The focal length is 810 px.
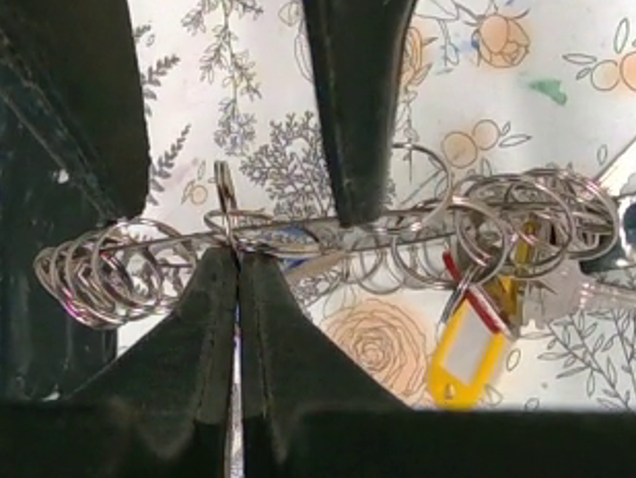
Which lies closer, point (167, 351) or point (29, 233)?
point (167, 351)

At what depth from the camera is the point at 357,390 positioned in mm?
84

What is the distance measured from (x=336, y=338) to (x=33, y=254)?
0.143 meters

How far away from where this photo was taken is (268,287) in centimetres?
12.0

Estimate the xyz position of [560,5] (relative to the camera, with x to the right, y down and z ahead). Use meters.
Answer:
(0.080, -0.077, 0.267)

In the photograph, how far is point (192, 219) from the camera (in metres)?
0.316

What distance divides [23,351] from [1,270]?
37mm

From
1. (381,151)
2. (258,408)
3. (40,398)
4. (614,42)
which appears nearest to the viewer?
(258,408)

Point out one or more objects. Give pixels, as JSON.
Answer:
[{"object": "keyring", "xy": [311, 237]}]

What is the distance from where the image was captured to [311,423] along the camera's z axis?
3.6 cm

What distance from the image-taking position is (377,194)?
114 mm

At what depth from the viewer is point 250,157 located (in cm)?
30.7

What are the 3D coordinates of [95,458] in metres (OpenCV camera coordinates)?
(-0.009, 0.009, 0.034)

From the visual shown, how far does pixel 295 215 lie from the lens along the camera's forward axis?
0.988 feet

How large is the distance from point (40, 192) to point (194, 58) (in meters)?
0.094

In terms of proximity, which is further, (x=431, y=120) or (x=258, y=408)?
(x=431, y=120)

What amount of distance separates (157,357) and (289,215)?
211 mm

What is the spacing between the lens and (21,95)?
0.100m
